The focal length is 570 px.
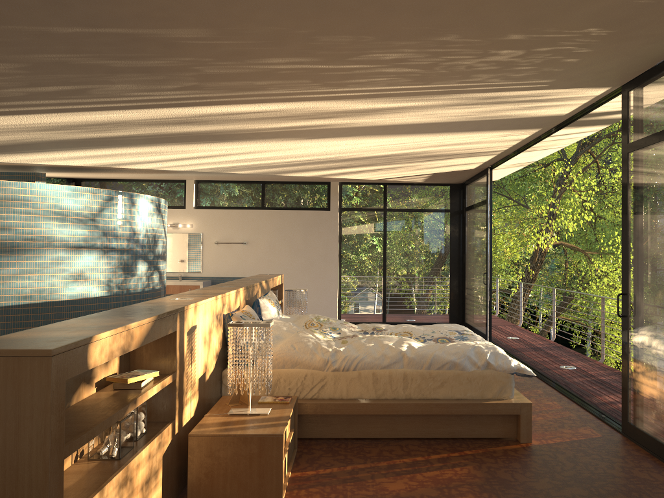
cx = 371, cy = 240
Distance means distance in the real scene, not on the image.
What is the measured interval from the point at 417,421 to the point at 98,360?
2428 millimetres

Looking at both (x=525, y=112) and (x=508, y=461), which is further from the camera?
(x=525, y=112)

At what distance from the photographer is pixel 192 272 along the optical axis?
971cm

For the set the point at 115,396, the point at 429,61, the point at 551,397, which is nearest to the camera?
the point at 115,396

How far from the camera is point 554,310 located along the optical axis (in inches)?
333

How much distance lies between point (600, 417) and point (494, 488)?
171cm

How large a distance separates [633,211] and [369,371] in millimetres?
2118

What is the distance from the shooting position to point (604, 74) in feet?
12.1

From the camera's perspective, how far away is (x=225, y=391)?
388 centimetres

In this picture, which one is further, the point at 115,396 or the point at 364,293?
the point at 364,293

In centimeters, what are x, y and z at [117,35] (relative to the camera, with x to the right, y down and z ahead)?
(-91, -73, 205)

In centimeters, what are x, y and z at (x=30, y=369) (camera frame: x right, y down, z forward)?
(-100, 38, 169)

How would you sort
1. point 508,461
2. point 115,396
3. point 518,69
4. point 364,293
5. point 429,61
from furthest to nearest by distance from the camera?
1. point 364,293
2. point 508,461
3. point 518,69
4. point 429,61
5. point 115,396

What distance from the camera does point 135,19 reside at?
1951 millimetres

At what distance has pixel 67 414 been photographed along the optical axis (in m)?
2.17

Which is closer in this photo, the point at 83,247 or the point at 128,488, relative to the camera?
the point at 128,488

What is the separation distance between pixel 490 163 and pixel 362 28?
5.58 metres

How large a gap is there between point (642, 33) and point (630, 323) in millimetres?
1966

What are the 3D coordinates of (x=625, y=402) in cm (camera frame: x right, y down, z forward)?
(177, 113, 401)

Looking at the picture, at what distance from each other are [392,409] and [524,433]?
906mm

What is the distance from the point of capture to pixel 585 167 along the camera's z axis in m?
13.7

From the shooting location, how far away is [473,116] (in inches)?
174

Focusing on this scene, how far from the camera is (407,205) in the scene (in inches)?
393
